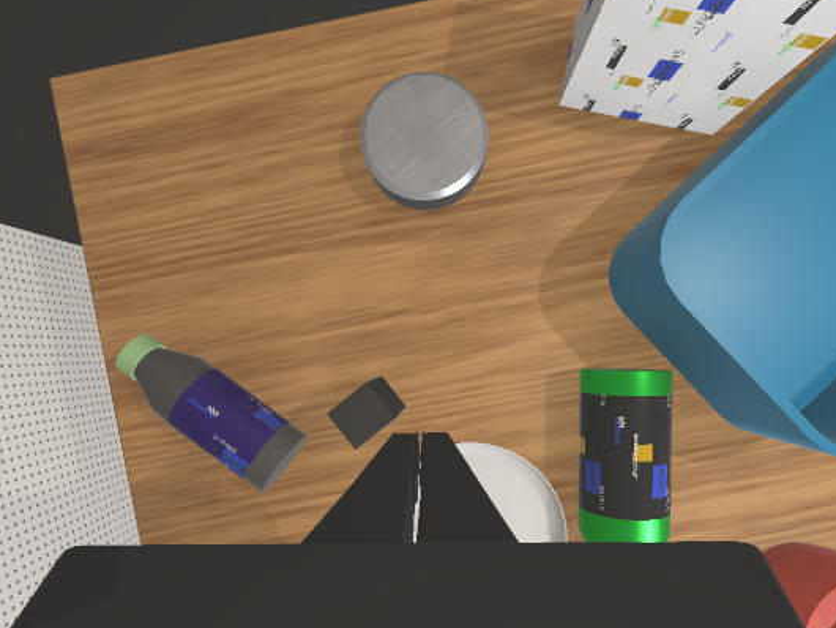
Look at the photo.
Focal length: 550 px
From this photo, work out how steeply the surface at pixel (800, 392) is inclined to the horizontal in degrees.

0

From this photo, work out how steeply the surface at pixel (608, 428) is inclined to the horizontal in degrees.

37

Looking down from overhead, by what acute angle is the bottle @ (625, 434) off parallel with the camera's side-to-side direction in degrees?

89

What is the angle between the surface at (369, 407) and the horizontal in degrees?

0

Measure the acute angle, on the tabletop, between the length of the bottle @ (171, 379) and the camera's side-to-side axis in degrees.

36

